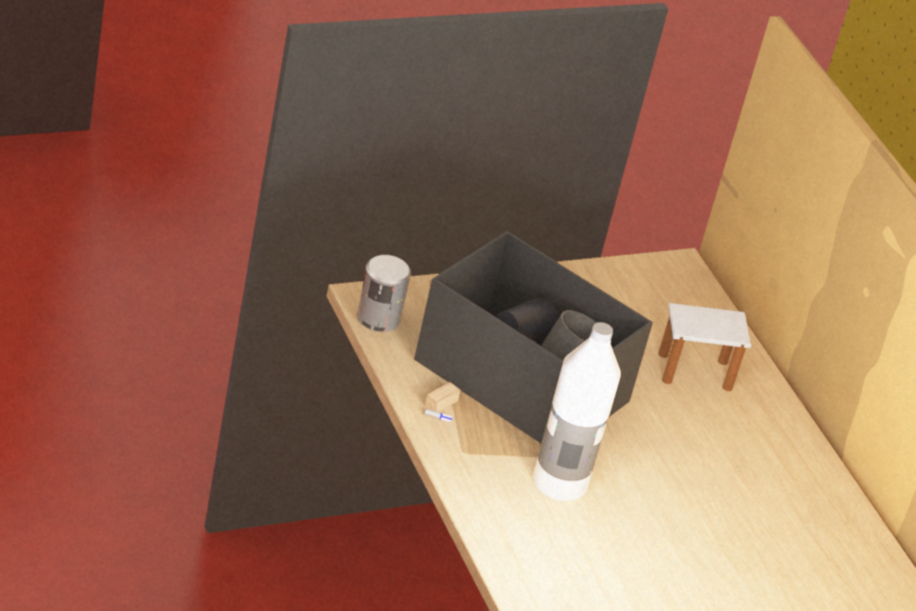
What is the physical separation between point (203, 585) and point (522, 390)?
44.32 inches

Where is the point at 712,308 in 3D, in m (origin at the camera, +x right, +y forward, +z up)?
(0.423, 4.308, -0.006)

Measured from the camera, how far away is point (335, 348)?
4883 millimetres

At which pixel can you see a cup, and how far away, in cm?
(531, 318), 415.0 cm

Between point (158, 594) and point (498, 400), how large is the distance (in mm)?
1087

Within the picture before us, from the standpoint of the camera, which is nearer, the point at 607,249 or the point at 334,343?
the point at 334,343

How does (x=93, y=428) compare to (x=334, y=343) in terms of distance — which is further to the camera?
(x=93, y=428)

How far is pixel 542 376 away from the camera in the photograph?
4.056 metres

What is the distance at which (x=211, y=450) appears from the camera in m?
5.270

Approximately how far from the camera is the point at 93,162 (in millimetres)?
5955

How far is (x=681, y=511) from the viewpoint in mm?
4057

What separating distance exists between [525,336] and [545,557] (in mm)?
357

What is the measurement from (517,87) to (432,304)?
63.8cm

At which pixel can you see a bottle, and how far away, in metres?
(577, 417), 3.923 metres

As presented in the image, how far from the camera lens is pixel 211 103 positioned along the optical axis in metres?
6.226

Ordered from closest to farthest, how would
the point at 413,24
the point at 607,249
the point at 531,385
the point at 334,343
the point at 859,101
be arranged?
1. the point at 531,385
2. the point at 413,24
3. the point at 334,343
4. the point at 607,249
5. the point at 859,101

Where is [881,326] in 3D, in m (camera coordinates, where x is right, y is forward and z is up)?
(0.671, 4.112, -0.033)

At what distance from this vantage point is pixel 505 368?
4101mm

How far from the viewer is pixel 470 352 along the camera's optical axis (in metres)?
4.135
